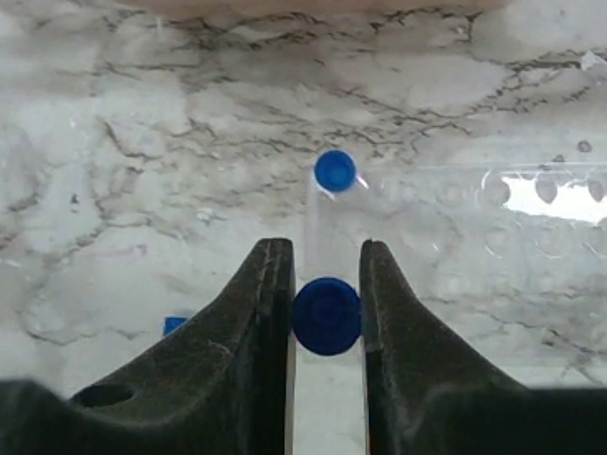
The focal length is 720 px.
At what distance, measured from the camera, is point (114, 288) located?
32.5 centimetres

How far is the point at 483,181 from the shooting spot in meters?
0.30

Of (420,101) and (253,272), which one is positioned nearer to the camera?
(253,272)

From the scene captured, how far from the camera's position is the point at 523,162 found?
295mm

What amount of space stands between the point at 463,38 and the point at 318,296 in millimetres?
199

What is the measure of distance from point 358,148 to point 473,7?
0.08 m

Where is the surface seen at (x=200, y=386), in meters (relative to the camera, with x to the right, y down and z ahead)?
(-0.011, 0.017, 0.078)

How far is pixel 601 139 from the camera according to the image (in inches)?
11.39

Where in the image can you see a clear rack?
(553,247)

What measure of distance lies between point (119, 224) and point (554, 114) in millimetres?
195

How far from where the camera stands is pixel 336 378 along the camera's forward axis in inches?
12.03

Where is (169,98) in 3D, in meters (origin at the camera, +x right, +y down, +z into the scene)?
(-0.060, -0.058, 0.324)

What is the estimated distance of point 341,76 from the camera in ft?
1.02

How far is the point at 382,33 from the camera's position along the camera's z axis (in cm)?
30.8

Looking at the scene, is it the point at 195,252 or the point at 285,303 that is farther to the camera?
the point at 195,252

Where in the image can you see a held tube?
[326,316]

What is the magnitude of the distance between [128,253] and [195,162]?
0.164 ft

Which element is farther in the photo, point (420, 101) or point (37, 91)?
point (37, 91)

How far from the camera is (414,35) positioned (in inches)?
12.02
